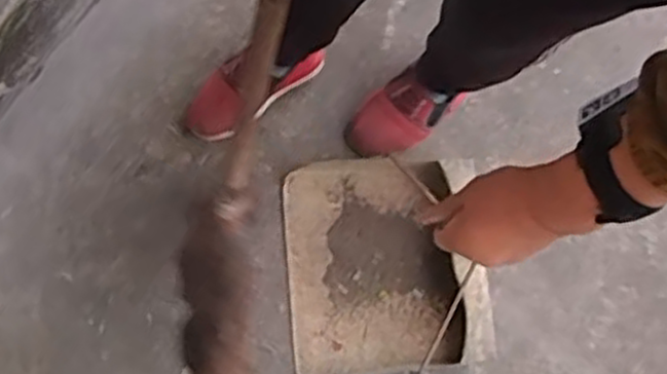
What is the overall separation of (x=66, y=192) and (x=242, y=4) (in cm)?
38.2

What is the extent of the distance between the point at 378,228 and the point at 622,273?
40.6 centimetres

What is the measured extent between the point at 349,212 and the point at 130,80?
0.38m

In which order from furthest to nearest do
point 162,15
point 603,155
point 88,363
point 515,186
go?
point 162,15 → point 88,363 → point 515,186 → point 603,155

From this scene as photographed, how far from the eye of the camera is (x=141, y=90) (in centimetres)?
118.4

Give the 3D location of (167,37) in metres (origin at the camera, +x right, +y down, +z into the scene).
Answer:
(-0.250, -0.224, 1.207)

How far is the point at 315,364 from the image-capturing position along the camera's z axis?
44.67 inches

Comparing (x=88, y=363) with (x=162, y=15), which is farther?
(x=162, y=15)

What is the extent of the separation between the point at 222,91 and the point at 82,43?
241 millimetres

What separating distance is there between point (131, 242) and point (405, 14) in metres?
0.55

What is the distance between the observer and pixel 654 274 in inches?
50.00

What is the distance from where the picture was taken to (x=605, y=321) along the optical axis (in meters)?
1.21

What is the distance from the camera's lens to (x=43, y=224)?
1130 millimetres

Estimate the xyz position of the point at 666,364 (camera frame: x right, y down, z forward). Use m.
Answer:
(0.499, 0.266, 1.200)

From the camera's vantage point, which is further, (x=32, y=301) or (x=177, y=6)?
(x=177, y=6)

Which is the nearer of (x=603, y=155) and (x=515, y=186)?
(x=603, y=155)

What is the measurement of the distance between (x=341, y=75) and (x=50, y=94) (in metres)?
0.43

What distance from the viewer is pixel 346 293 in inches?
45.55

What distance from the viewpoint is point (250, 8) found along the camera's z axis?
1.23 m

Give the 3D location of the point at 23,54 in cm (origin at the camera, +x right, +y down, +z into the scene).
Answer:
(-42.4, -18.1, 110.1)

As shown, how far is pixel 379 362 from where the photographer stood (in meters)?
1.14

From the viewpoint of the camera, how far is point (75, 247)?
113.1 centimetres

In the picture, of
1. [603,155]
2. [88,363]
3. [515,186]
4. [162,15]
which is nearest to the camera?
[603,155]
